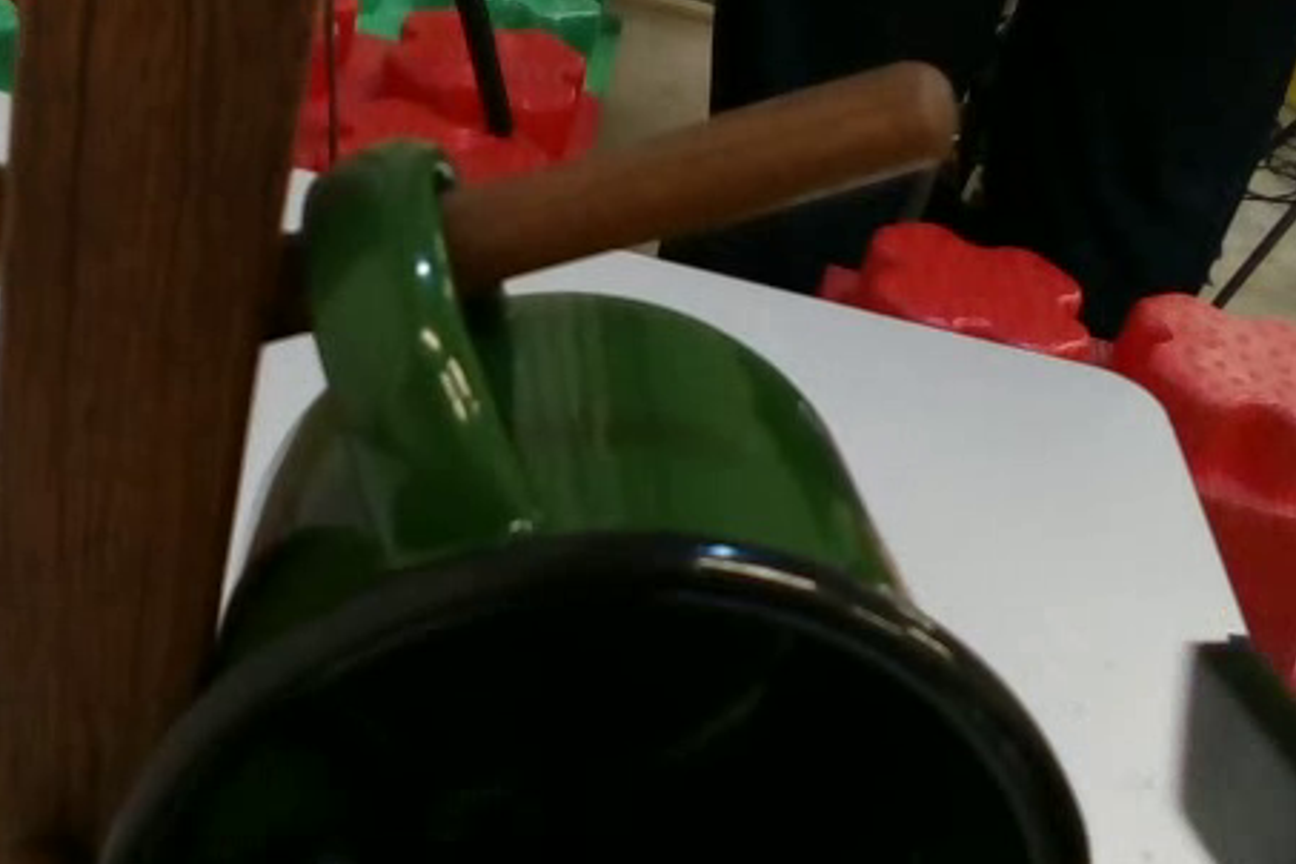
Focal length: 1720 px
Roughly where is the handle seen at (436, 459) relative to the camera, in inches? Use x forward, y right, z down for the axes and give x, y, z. (5.7, -0.5, 0.1)
